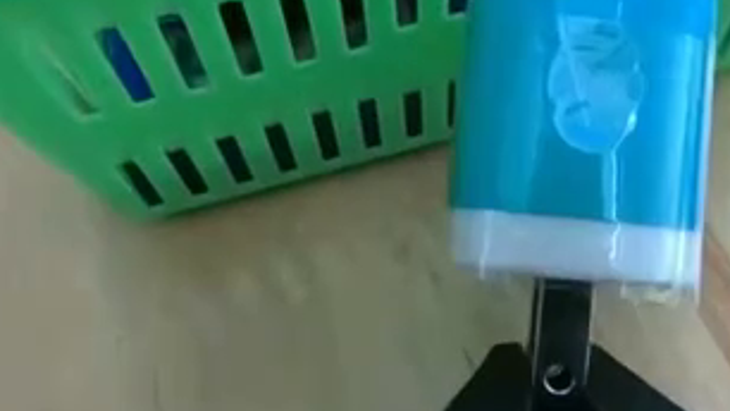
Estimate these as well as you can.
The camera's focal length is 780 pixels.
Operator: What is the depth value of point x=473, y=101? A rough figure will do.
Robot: 9 cm.
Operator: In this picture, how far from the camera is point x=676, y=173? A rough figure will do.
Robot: 8 cm.
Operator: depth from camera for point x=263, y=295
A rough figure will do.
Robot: 12 cm.
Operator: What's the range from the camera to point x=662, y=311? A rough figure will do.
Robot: 11 cm.
